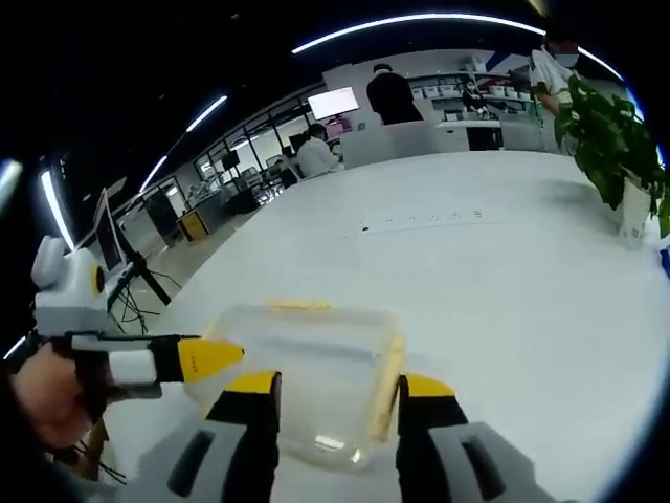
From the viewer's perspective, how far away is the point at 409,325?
21.2cm

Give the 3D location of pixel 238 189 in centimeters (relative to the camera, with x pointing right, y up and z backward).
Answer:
(-231.5, 188.3, -461.4)

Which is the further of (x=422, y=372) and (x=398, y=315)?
(x=398, y=315)

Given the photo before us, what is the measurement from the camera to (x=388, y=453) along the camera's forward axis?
0.362ft

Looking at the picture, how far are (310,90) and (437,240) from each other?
548.3 cm

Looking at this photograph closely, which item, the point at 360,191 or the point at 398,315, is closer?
the point at 398,315

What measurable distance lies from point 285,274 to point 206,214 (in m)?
4.630

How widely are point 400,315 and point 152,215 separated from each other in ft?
21.198

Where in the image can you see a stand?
(128, 276)

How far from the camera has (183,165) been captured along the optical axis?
466.5cm

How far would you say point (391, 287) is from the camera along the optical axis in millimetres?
265

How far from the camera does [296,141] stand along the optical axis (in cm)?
411.2

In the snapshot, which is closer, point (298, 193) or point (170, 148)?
point (298, 193)

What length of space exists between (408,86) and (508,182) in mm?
1860

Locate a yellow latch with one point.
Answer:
(388,372)

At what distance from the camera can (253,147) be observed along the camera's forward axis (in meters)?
4.875

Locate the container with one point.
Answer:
[304, 367]

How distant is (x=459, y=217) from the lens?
0.335 metres

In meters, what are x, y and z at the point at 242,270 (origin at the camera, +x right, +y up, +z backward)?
(-0.203, -0.005, -0.449)

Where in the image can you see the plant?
[612,136]

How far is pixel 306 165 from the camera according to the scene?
2.126 meters
